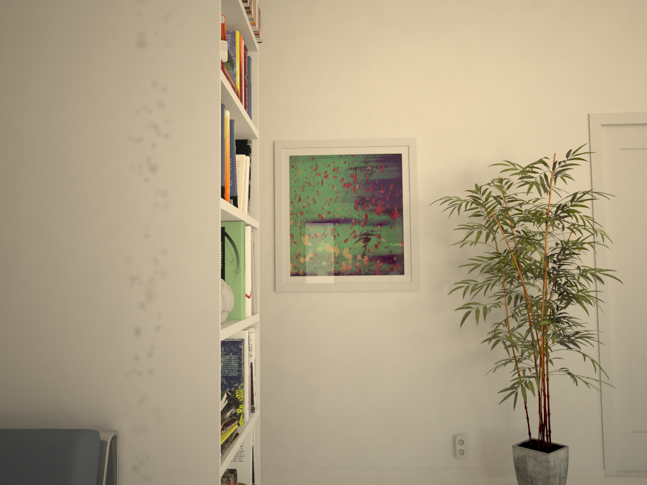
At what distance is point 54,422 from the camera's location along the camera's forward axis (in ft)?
4.90

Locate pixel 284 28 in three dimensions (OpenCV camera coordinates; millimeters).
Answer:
(-230, -1269, 3329)

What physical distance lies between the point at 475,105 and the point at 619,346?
1591 mm

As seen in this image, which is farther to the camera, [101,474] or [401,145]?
[401,145]

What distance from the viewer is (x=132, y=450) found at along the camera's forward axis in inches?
58.3

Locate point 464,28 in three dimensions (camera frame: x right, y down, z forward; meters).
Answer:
(0.82, -1.25, 3.29)

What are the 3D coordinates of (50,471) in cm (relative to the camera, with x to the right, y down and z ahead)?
(-60, 51, 125)

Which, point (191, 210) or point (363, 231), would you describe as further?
point (363, 231)

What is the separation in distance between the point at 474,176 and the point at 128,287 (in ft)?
7.46

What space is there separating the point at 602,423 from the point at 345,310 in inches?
60.9

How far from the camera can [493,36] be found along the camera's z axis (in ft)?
10.8

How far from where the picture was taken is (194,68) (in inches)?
60.4

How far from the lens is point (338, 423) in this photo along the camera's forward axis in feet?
10.4

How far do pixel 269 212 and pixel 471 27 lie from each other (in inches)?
63.1

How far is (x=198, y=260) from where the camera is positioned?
1504mm

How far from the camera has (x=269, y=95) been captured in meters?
3.31

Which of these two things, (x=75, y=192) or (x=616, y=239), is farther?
(x=616, y=239)

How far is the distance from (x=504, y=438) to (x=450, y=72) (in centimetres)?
211

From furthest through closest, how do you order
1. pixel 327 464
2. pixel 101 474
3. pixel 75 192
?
pixel 327 464, pixel 75 192, pixel 101 474

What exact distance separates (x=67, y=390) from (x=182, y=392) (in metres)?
0.31

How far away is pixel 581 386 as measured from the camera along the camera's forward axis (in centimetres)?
315

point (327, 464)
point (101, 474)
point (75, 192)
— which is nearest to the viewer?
point (101, 474)

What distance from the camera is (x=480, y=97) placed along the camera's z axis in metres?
3.26
